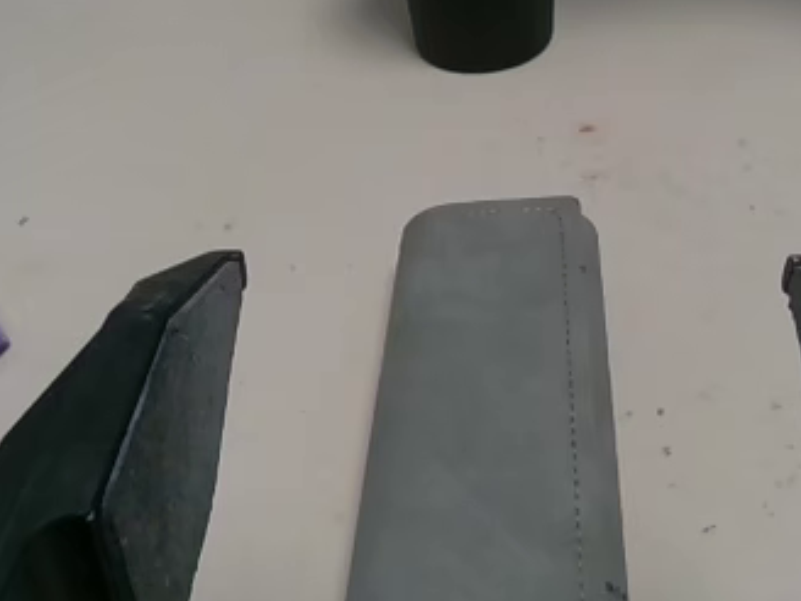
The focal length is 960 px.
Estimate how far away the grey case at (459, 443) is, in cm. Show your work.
Physical size ≈ 5.6 cm
Opposite edges: (369, 443), (614, 443)
Size in the image = 614 − 369 = 245 px
Distance from the camera = focal length × physical size ÷ size in the image = 960 × 5.6 ÷ 245 = 21.9 cm
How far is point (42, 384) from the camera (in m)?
0.286
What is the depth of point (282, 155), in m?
0.365
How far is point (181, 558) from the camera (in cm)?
9.3
